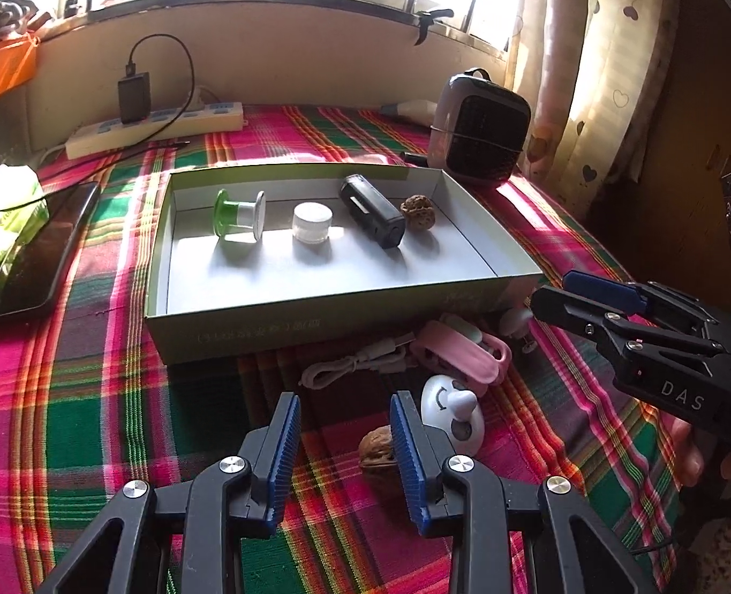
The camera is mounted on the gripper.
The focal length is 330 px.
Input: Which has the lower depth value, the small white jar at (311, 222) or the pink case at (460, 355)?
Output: pink case
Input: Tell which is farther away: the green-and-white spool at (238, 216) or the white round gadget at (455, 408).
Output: green-and-white spool
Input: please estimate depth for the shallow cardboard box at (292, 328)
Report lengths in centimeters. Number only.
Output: 15.2
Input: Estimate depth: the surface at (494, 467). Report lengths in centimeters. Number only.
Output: 14.0
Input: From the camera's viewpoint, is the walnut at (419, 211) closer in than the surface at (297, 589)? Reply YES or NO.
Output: NO
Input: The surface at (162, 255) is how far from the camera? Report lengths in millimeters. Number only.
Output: 162
